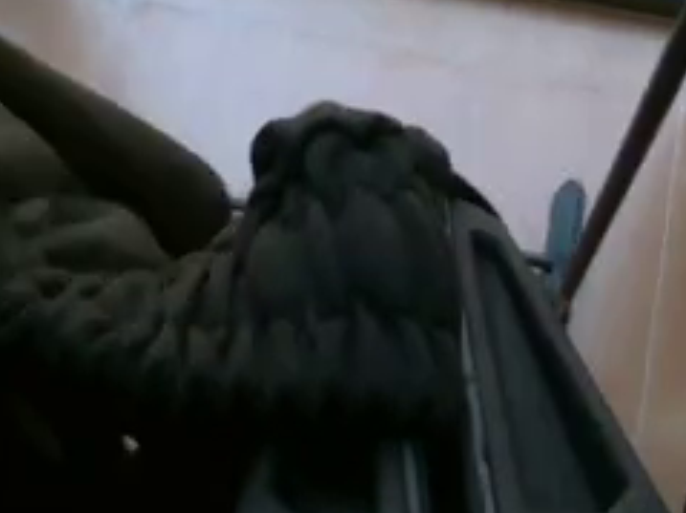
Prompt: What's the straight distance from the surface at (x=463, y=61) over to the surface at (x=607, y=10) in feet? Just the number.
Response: 0.8

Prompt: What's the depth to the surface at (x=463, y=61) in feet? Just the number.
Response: 4.4

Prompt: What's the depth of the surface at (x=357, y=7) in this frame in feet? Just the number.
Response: 4.6

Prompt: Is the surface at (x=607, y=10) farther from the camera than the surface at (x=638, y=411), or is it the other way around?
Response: surface at (x=607, y=10)

